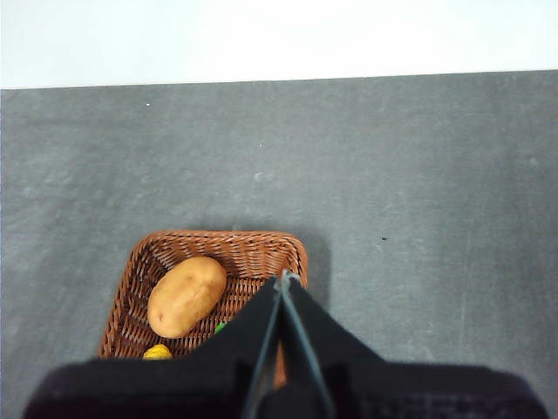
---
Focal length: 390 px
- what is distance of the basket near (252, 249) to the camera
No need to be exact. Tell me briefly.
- Approximately 42 cm.
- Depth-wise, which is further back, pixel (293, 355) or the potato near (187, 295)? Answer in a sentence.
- It's the potato near (187, 295).
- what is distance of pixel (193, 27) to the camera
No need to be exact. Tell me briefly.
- 57 cm, roughly.
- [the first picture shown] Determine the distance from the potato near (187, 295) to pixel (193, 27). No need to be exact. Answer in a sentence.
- My estimate is 39 cm.
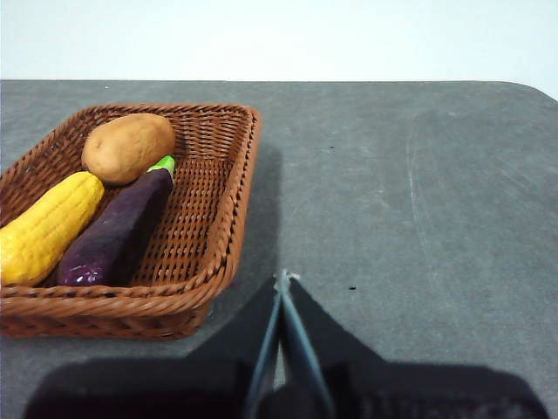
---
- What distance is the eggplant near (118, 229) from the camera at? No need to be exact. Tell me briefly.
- Maybe 27 cm.
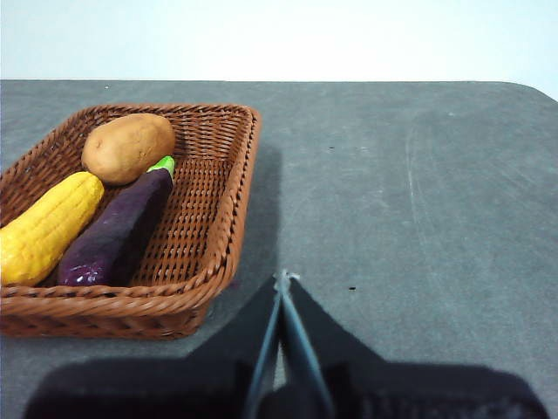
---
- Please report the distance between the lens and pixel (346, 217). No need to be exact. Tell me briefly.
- Close to 37 cm.
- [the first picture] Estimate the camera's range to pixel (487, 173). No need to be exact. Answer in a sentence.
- Pixel (487, 173) sits about 50 cm away.
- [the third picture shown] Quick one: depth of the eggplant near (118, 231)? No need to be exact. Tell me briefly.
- Depth: 27 cm.
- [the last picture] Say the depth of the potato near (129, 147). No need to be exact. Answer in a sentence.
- I'd say 36 cm.
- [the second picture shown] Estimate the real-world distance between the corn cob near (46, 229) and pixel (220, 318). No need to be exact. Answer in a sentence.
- It's about 13 cm.
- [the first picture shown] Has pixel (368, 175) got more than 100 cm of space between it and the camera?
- no
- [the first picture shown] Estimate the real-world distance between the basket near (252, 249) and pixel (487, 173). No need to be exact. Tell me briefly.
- 31 cm or so.
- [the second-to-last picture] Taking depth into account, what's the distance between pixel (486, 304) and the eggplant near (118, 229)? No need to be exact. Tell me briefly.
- ~26 cm
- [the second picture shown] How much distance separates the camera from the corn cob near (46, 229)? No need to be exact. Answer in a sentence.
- I'd estimate 27 cm.
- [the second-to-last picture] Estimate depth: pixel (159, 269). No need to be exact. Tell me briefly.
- Somewhere near 30 cm.
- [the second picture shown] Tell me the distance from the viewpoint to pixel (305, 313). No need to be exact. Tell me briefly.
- Somewhere near 10 cm.
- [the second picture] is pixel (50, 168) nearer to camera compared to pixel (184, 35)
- yes
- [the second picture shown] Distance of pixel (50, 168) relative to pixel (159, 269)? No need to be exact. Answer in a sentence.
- They're about 14 cm apart.
